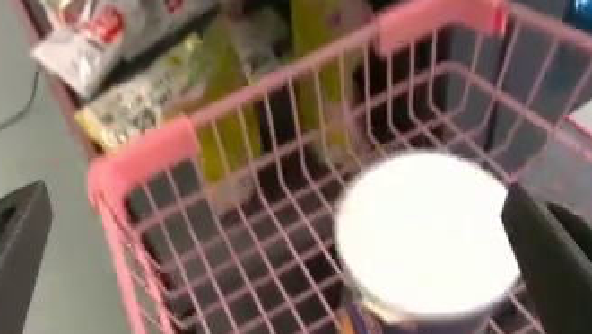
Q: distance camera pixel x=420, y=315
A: 22.0 cm
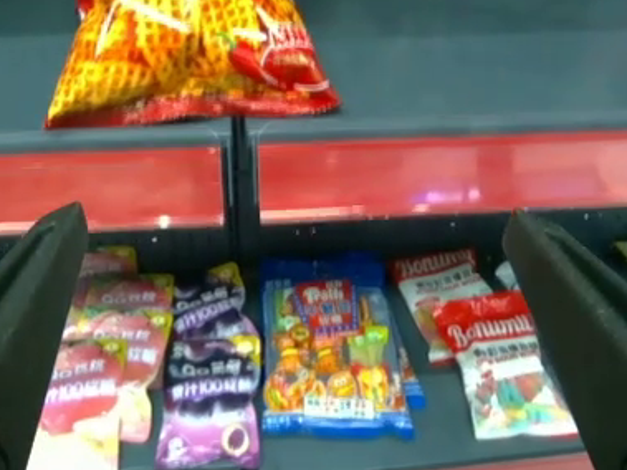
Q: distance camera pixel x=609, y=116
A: 29.0 cm
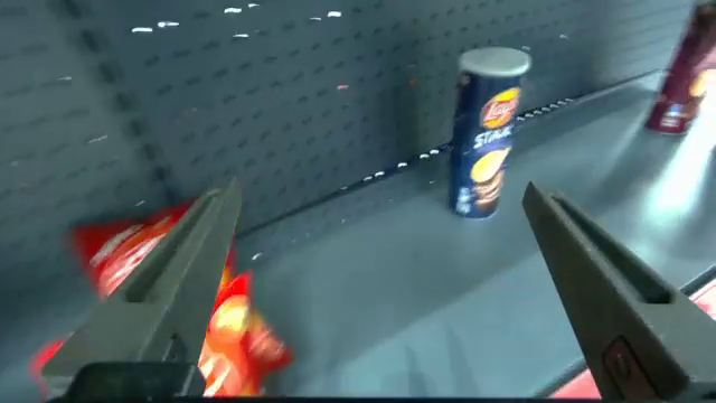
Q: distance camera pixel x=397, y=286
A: 42.1 cm
